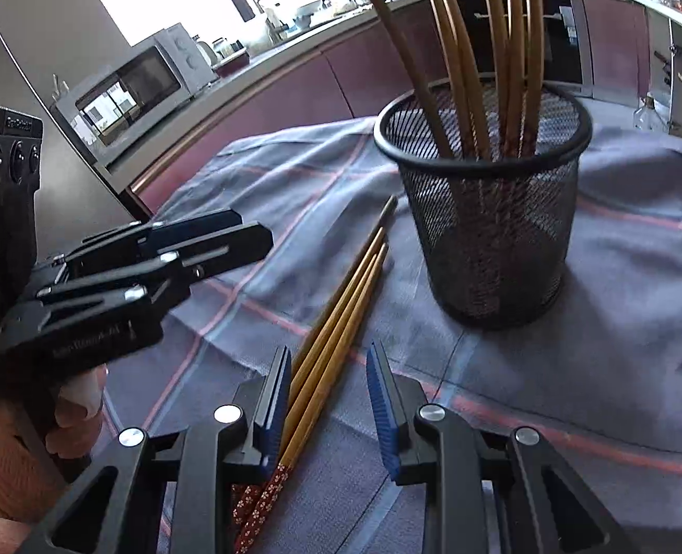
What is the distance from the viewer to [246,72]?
25.98 inches

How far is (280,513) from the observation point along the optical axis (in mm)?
126

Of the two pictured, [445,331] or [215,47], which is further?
[215,47]

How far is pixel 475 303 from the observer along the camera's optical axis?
14.1cm

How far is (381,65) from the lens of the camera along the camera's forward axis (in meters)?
1.068

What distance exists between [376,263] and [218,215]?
3.93 inches

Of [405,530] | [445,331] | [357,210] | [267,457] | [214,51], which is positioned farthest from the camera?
[214,51]

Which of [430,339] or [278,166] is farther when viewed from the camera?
[278,166]

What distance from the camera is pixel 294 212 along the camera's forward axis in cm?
28.0

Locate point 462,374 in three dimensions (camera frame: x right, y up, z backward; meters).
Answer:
(0.058, -0.046, -0.140)

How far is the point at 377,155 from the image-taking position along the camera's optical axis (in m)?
0.288

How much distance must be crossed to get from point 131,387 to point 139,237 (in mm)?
150

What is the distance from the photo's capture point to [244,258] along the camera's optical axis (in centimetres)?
14.4

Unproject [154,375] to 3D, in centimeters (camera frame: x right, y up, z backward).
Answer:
(-15.0, -8.0, -22.0)

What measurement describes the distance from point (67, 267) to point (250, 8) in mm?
1765

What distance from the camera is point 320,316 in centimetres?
19.4

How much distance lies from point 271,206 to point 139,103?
2.276ft

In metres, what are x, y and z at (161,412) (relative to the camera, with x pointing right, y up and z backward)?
(-0.130, -0.100, -0.193)

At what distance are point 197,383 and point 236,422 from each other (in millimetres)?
147

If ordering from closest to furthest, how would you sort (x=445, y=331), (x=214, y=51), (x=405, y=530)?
(x=405, y=530)
(x=445, y=331)
(x=214, y=51)

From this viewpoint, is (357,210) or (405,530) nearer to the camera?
(405,530)

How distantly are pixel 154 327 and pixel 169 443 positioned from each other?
0.041 metres

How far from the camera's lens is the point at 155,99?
665 millimetres
